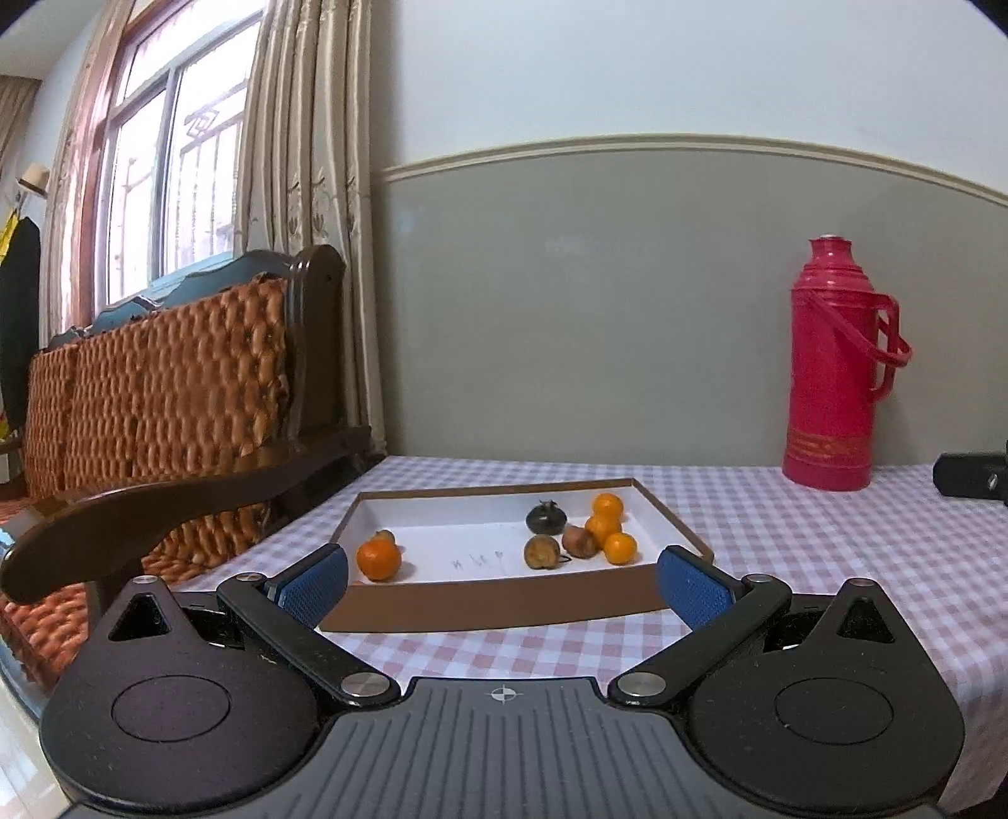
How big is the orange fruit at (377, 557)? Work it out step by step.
Physical size ≈ 3.9 cm
Edges: (364, 542), (393, 575)
Apparent size = √((393 − 364)² + (575 − 542)²) = 44 px
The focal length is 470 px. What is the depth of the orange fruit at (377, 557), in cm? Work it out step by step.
Depth = focal length × physical size ÷ apparent size = 470 × 3.9 ÷ 44 = 41.7 cm
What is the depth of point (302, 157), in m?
0.74
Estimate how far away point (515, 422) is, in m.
0.82
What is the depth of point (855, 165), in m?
0.55
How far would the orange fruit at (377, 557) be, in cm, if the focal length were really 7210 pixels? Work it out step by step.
Depth = focal length × physical size ÷ apparent size = 7210 × 3.9 ÷ 44 = 639.1 cm
